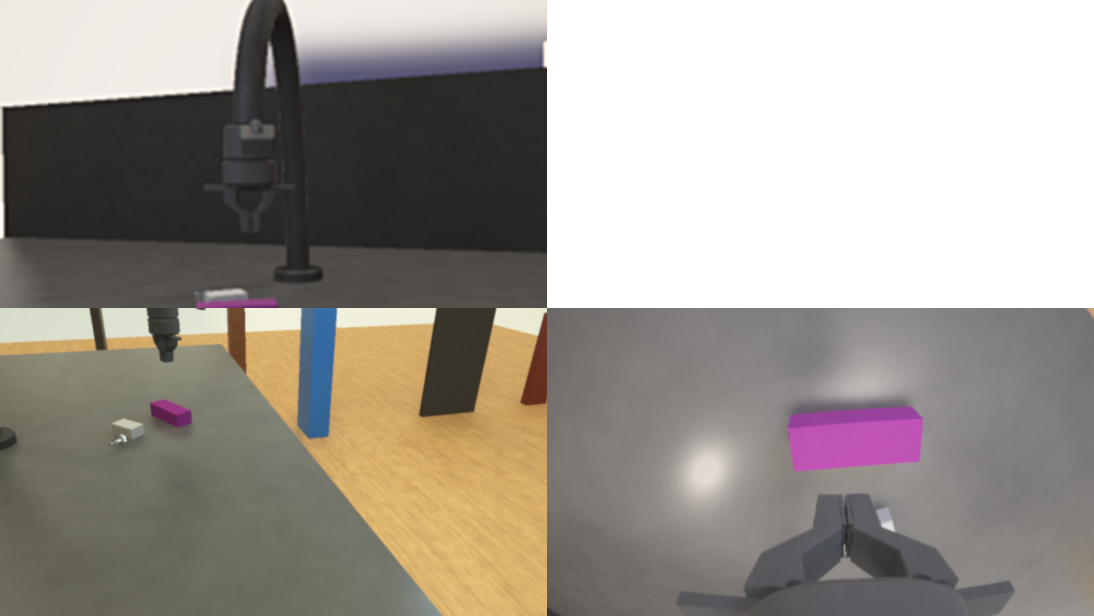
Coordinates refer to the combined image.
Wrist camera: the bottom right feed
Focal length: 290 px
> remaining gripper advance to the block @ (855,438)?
The block @ (855,438): 95 millimeters.
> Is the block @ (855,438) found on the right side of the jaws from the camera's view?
yes
